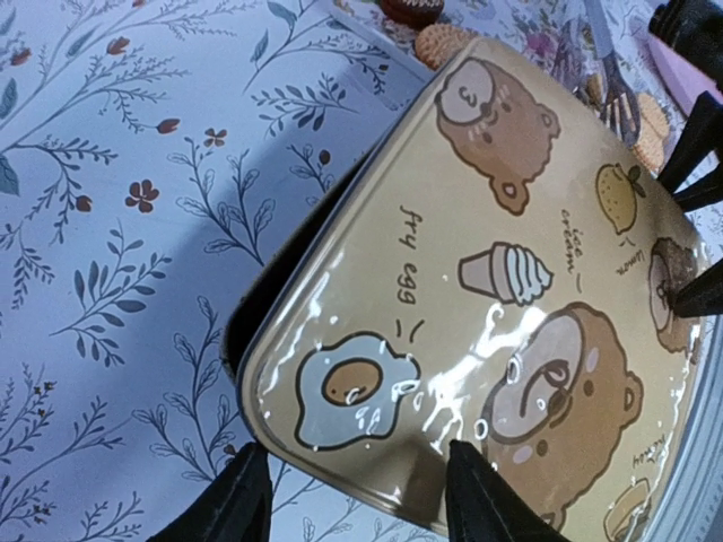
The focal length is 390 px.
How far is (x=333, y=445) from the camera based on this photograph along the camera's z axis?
90 millimetres

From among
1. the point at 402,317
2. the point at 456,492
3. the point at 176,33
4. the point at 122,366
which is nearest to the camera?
the point at 456,492

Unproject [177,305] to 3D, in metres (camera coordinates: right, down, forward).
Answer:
(-0.077, 0.017, 0.153)

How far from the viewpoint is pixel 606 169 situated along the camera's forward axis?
14.5 centimetres

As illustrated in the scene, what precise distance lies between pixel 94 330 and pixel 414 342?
0.447ft

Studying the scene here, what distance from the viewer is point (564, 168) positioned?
0.14 m

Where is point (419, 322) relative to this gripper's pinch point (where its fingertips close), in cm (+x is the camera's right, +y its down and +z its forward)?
(1.6, -3.6, 1.0)

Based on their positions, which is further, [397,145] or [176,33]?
[176,33]

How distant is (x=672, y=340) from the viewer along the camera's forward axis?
0.447 ft

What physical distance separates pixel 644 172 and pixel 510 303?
0.12 meters

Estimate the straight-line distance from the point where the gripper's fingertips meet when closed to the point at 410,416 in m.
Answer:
0.02

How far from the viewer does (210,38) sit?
18.5 cm

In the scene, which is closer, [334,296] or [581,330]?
[334,296]

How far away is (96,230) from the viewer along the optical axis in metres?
0.15

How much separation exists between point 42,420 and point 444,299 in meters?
0.18

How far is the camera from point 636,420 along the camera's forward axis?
12.2cm

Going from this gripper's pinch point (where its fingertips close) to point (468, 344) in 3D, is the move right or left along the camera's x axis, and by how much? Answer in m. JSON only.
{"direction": "right", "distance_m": 0.032}

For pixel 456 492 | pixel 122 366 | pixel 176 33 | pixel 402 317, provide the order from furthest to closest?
pixel 176 33 > pixel 122 366 > pixel 402 317 > pixel 456 492

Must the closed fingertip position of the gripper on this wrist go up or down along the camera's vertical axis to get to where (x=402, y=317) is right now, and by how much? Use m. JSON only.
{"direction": "up", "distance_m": 0.038}

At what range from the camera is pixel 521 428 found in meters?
0.11

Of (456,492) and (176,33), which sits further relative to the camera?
(176,33)

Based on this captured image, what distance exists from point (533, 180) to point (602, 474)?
11.7 centimetres

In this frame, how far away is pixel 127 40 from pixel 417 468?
255mm

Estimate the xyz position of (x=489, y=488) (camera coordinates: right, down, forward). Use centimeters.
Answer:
(2.7, 4.6, 6.7)

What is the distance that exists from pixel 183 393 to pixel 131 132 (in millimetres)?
128

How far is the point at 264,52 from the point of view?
0.627 feet

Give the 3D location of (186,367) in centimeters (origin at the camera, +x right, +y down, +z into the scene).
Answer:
(-7.2, 4.3, 14.8)
